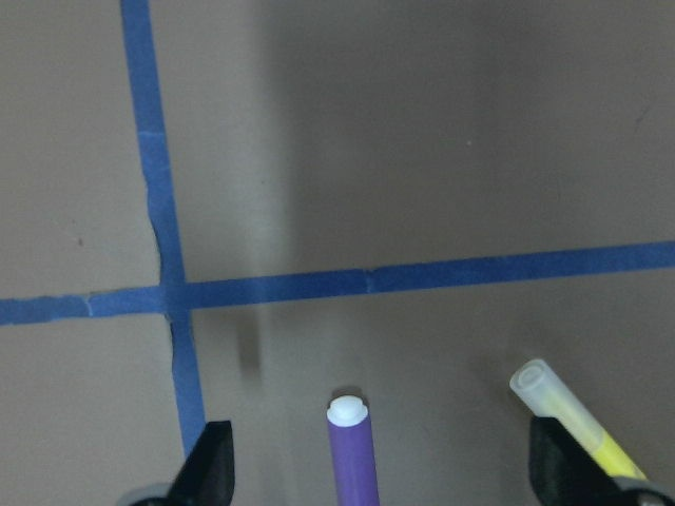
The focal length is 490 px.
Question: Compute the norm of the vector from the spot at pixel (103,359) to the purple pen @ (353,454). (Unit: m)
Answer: 0.100 m

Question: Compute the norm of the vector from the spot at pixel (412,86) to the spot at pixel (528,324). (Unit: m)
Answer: 0.097 m

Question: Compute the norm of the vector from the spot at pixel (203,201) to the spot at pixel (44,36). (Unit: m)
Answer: 0.075 m

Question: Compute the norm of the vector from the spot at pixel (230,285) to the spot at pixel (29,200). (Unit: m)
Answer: 0.076 m

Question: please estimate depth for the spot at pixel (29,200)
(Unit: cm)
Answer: 17.3 cm

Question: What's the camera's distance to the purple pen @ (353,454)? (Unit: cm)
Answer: 18.4 cm

